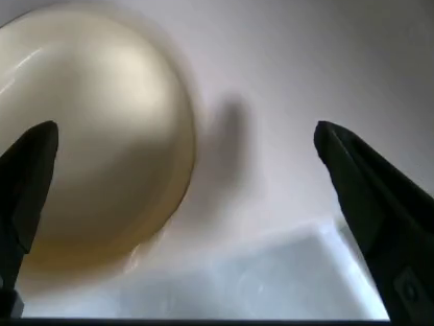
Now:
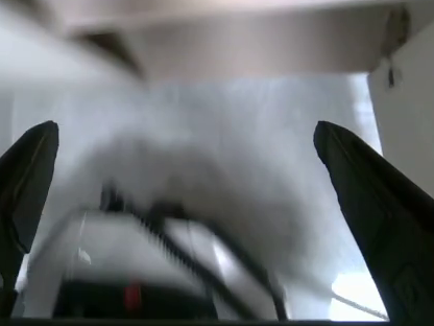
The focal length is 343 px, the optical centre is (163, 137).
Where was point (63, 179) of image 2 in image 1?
out of view
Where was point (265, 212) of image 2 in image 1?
out of view
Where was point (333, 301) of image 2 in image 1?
out of view
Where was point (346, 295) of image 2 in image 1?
out of view
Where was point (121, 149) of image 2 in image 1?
out of view
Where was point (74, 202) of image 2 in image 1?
out of view
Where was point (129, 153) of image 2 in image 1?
out of view
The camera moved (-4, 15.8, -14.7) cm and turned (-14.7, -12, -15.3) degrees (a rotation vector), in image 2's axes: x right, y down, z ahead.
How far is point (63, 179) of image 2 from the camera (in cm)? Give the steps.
In image 1: out of view, so can't triangulate
Estimated depth ~ 87.5 cm
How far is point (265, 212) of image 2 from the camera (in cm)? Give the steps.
In image 1: out of view, so can't triangulate
Estimated depth ~ 71.9 cm
